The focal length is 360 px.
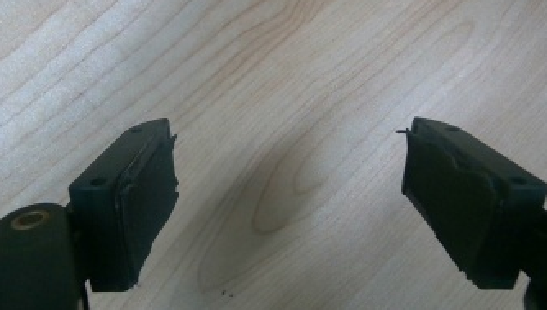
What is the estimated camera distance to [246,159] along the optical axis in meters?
0.139

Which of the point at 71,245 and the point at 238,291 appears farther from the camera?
the point at 238,291

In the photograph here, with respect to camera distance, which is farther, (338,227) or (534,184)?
(338,227)

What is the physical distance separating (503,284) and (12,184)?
155mm

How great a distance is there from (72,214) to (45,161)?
2.93 inches

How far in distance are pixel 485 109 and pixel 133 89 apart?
14.6 cm

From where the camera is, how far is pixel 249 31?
0.140 meters

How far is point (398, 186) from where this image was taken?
0.148m

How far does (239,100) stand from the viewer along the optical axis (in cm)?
13.9

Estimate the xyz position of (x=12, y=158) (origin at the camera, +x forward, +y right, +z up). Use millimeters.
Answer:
(128, -96, -1)

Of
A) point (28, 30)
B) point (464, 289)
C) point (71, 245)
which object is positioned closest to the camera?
point (71, 245)

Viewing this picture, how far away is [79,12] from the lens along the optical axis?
5.18 inches

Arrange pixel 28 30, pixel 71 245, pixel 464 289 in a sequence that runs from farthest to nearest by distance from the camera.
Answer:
pixel 464 289
pixel 28 30
pixel 71 245

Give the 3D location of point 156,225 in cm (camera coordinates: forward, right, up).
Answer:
(8.8, -2.9, -1.8)

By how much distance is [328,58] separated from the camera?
0.474 feet

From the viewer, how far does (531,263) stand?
0.071m

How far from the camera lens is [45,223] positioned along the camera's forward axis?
0.067 meters

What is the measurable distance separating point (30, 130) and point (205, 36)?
74 millimetres

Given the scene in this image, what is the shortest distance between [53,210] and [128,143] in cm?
2.3

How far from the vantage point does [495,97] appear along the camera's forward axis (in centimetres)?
15.4

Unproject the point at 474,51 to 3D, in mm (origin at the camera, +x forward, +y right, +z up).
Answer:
(153, 86, 44)

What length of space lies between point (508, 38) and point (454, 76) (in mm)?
31
